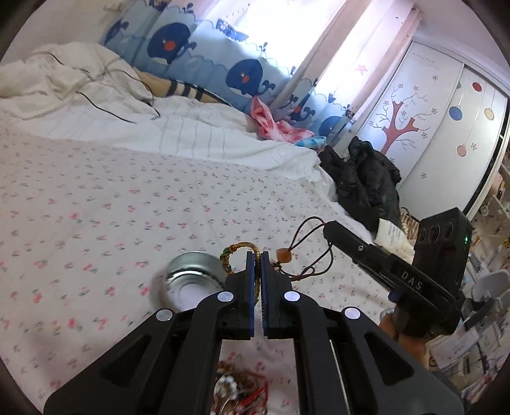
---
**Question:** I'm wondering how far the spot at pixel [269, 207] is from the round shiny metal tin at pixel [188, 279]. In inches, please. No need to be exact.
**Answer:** 12

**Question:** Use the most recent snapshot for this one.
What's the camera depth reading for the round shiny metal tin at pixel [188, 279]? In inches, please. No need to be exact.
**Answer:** 10

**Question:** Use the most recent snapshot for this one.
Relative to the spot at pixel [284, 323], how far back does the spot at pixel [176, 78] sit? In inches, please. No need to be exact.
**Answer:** 28

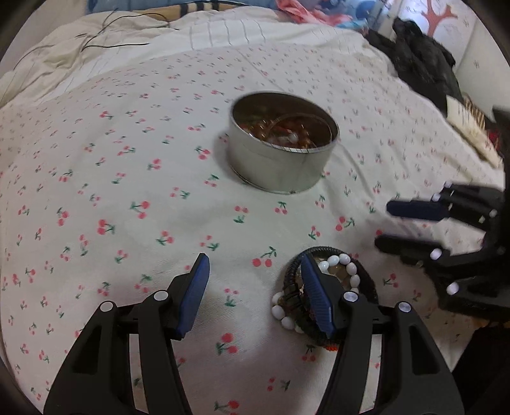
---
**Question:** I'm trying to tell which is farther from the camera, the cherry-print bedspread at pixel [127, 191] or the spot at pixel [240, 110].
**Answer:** spot at pixel [240, 110]

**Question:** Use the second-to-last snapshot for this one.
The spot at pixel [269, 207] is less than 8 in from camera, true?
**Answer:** No

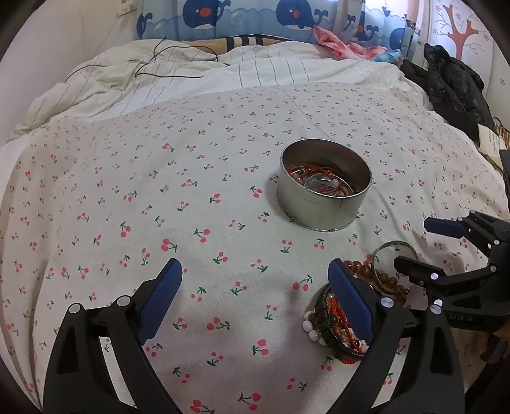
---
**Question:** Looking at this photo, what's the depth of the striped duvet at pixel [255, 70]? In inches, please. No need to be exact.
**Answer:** 20

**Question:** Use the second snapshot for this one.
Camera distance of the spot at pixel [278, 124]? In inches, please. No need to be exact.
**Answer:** 7

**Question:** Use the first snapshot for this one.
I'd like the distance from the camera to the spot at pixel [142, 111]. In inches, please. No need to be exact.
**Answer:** 22

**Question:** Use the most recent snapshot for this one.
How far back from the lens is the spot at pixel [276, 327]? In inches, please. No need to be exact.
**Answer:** 5

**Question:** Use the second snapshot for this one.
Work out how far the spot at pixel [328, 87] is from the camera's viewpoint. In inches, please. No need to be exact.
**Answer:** 11

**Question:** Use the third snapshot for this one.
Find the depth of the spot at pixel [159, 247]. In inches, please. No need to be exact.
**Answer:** 7

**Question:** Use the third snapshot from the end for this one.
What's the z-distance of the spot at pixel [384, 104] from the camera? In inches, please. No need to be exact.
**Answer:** 52

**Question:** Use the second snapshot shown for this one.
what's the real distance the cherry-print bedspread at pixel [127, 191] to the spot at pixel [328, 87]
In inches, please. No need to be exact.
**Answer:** 13

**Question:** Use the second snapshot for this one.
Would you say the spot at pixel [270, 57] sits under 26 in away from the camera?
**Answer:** Yes

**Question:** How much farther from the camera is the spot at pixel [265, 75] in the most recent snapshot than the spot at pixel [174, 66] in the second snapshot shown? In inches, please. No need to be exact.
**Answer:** 9

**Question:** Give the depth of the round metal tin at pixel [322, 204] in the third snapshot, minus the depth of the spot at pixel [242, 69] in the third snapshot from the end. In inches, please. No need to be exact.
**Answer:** -28

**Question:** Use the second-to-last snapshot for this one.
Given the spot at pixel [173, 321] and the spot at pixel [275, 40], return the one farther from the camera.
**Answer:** spot at pixel [275, 40]

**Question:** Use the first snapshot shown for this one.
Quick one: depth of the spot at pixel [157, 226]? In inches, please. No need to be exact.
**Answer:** 12

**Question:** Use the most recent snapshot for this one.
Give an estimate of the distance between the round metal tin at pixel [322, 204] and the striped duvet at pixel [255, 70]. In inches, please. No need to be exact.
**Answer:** 21

